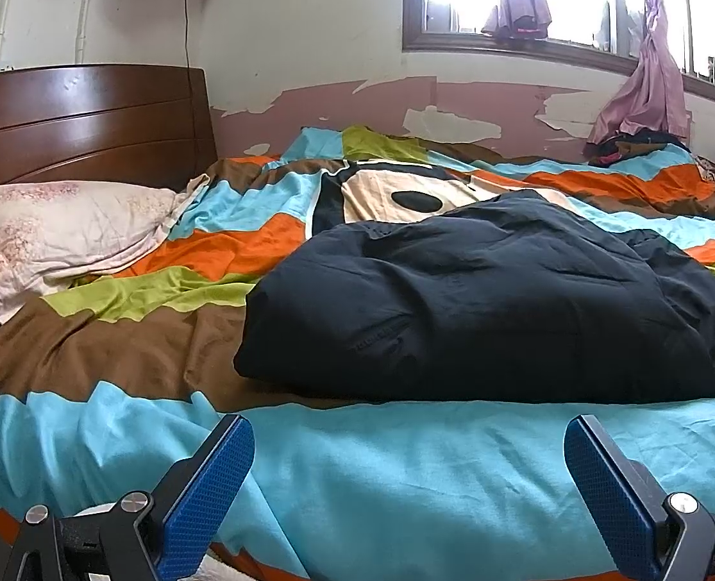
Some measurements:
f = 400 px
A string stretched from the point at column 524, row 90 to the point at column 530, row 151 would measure 9.8 in.
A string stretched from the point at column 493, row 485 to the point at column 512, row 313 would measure 4.7 in.
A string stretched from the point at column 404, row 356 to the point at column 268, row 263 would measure 16.2 in.
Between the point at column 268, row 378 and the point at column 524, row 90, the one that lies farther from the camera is the point at column 524, row 90.
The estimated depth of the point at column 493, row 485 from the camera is 7.6 in.
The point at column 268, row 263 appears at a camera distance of 24.5 in.
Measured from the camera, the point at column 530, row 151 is 53.1 in away.
